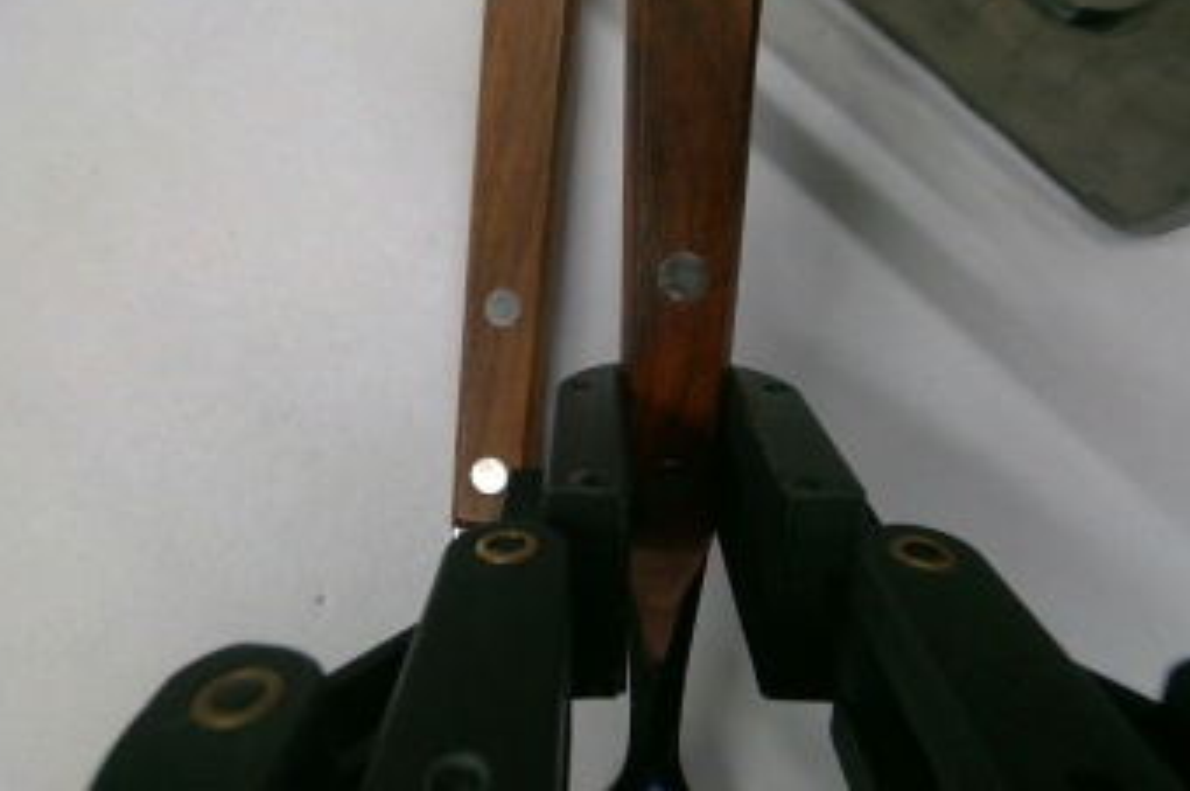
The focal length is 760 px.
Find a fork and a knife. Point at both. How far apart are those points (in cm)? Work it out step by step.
Fork: at (691, 215), depth ~ 8.3 cm
Knife: at (509, 267), depth ~ 12.5 cm
Gap across the image ~ 2.4 cm
Depth gap = 12.5 - 8.3 = 4.2 cm
Straight-line distance = sqrt(gap across the image**2 + depth gap**2) = sqrt(2.4**2 + 4.2**2) = 4.8 cm
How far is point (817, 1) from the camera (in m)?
0.132
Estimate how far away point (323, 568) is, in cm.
13.3
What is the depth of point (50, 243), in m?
0.138
